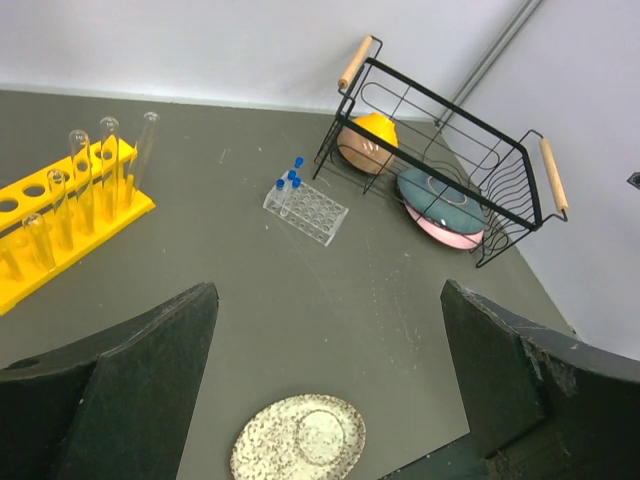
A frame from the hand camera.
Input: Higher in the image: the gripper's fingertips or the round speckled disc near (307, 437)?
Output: the gripper's fingertips
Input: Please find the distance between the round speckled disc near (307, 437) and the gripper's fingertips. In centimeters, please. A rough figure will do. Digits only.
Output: 41
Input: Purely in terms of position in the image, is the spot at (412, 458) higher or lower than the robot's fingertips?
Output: lower
